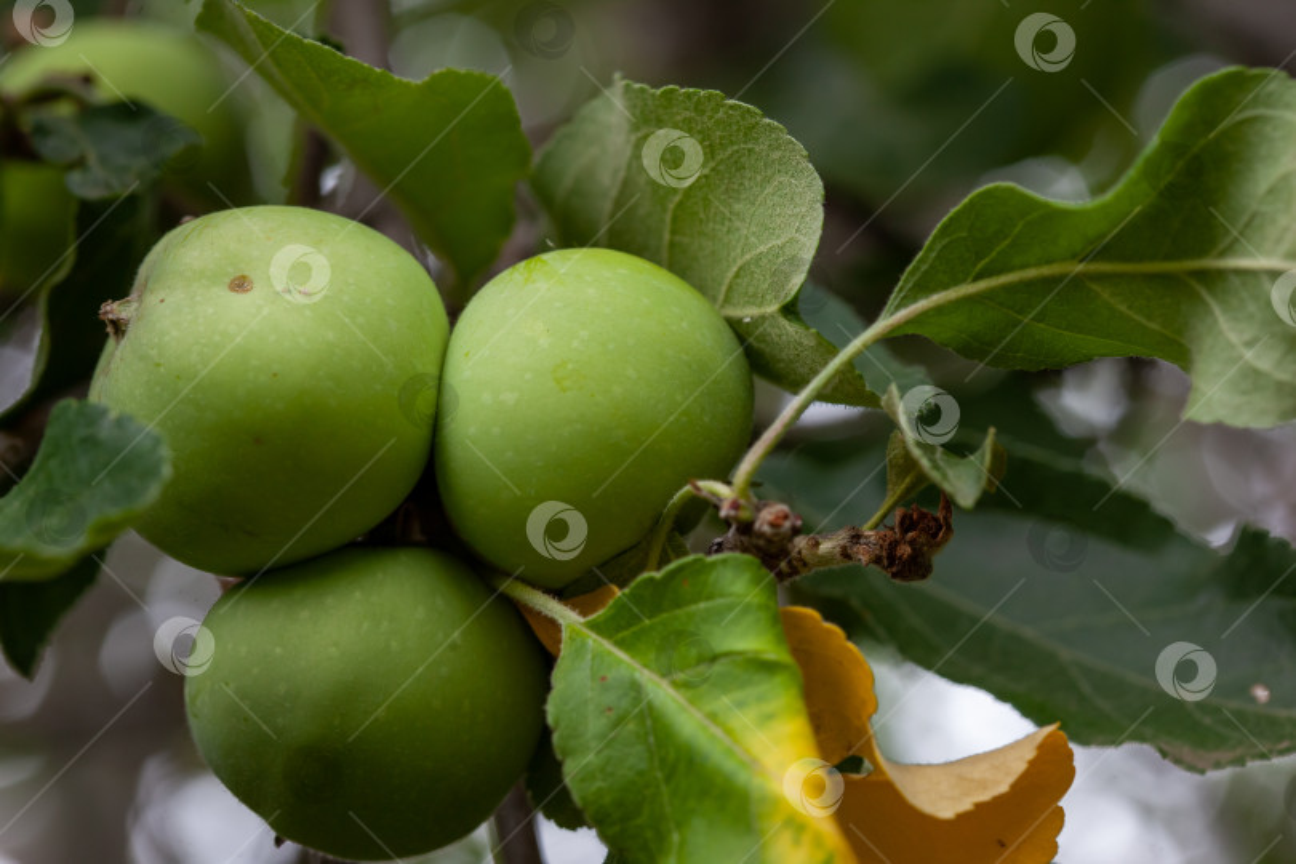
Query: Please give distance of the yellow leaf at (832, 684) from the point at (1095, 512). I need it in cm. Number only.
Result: 12.2
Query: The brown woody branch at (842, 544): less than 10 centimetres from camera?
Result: no
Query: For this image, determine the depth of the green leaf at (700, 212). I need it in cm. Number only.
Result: 31.3
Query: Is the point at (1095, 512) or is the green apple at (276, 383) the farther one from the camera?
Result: point at (1095, 512)
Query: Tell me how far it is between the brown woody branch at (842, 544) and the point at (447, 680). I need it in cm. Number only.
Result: 6.3
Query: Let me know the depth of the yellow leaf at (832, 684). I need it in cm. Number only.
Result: 28.4
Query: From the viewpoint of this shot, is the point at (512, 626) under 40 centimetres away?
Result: yes
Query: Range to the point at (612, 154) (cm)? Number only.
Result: 33.4
